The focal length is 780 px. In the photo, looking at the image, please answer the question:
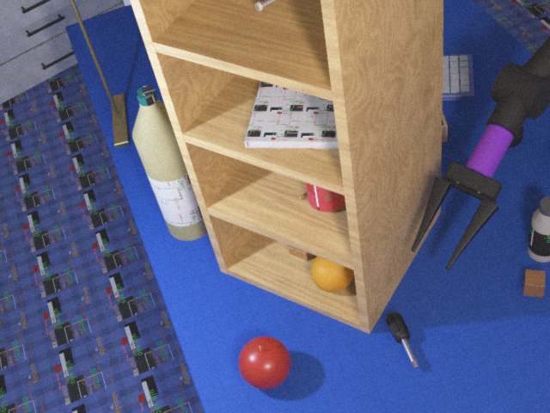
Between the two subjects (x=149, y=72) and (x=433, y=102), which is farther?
(x=149, y=72)

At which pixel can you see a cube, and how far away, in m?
(534,283), 1.198 m

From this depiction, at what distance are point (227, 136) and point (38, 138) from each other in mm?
1841

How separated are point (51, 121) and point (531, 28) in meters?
1.731

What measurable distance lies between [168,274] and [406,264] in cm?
40.9

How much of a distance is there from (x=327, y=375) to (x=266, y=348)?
0.110 metres

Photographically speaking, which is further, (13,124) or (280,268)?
(13,124)

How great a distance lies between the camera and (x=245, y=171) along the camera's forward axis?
1247mm

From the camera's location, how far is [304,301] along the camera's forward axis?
1.256 m

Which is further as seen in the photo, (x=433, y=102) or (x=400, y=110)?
(x=433, y=102)

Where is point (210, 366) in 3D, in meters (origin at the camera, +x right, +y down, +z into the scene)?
(-0.102, 0.251, 1.220)

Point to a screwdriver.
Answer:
(401, 335)

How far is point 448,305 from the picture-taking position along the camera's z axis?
1229 mm

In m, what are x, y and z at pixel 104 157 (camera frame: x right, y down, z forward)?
(-0.575, -0.164, 2.623)

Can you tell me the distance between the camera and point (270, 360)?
1.133 m

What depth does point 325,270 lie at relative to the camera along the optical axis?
121.9cm

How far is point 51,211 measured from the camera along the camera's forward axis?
2493 mm

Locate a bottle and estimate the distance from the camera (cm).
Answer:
(166, 168), 126.0 cm

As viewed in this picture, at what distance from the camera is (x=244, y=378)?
1.154 meters

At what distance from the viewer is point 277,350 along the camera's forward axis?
3.755ft
